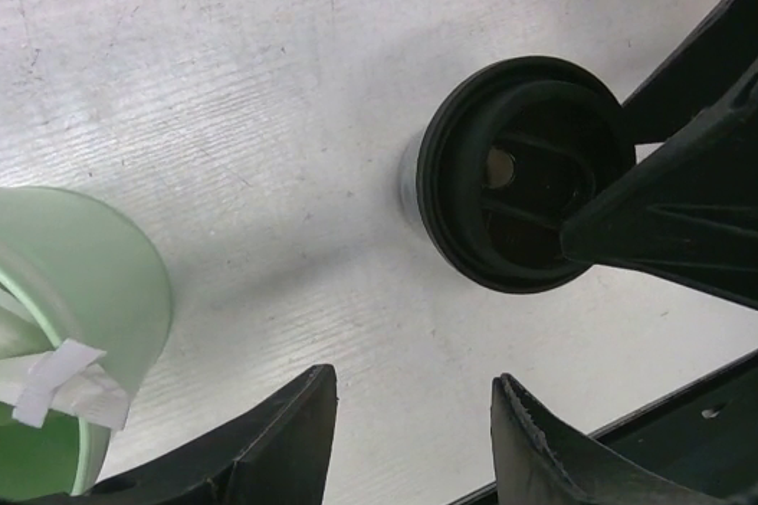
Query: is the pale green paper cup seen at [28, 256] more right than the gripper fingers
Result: nope
